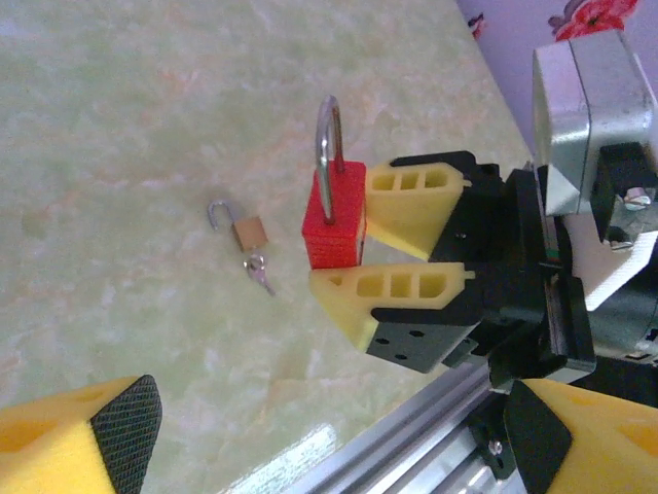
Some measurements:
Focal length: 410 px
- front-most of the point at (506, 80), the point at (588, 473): The point at (588, 473).
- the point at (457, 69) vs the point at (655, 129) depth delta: 50.4 cm.
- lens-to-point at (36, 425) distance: 6.9 cm.
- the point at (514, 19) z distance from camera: 65.7 cm.
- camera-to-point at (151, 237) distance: 30.6 cm.
